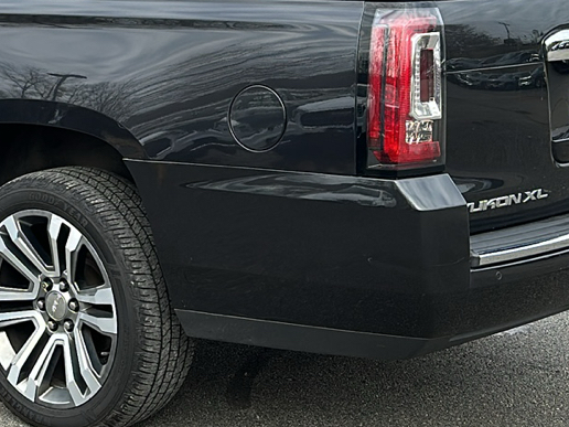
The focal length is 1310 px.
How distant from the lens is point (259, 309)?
12.0 feet

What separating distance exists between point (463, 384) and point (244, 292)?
4.26 ft

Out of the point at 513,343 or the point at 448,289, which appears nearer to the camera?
the point at 448,289

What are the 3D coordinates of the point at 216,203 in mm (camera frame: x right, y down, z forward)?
(-186, -27, 3619)

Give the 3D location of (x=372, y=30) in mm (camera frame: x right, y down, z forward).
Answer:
(219, -464, 3384)

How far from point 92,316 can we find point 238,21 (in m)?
1.02

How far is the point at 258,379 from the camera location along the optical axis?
15.1ft

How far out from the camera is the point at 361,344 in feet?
11.7

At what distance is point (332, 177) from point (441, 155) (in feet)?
0.93

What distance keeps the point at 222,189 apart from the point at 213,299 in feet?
1.06

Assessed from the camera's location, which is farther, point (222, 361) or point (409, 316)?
point (222, 361)

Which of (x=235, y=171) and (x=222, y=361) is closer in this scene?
(x=235, y=171)

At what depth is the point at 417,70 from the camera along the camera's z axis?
340cm

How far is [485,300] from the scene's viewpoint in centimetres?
355

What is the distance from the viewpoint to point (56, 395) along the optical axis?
4.04 meters

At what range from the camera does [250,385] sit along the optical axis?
14.9 ft

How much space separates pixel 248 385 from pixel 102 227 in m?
1.01

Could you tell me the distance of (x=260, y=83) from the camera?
351 cm

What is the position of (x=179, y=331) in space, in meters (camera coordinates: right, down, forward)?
(-0.31, 0.34, 3.87)

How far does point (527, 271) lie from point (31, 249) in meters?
1.46

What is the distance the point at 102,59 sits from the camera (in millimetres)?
3778
